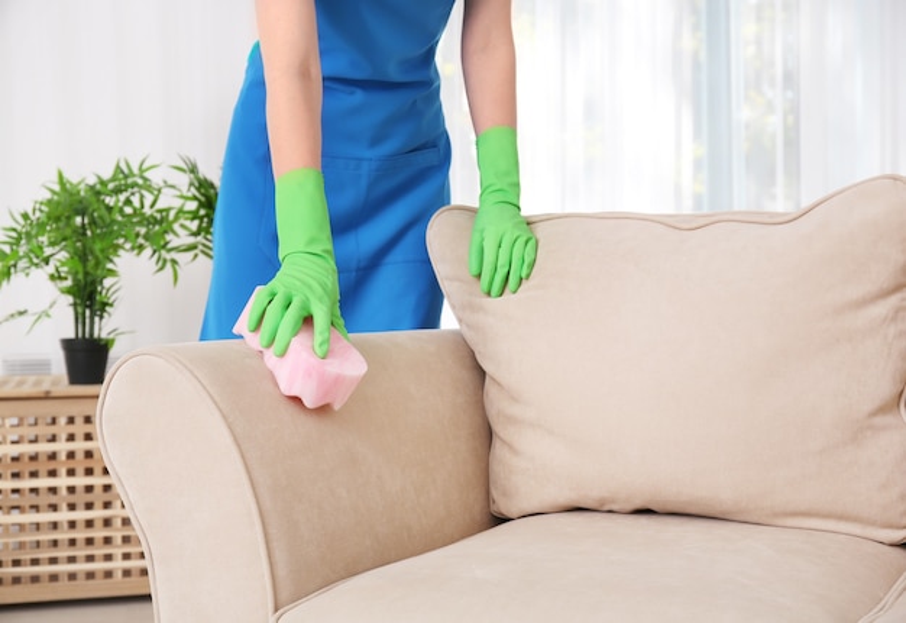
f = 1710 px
Quick one: depth of the pink sponge?
=> Roughly 221 cm.
Which is at a greater distance from the camera, pixel <669, 333> or pixel <394, 258>?
=> Pixel <394, 258>.
Along the viewing direction, how far away is the green rubber glove at pixel <300, 268>?
=> Roughly 247 cm.
Q: distance between the green rubber glove at pixel <300, 268> and the pink sponge at pixel <310, 365>?
=> Roughly 29 cm.
Please report the distance between the lens and pixel <740, 273>.
=> Roughly 242 cm.
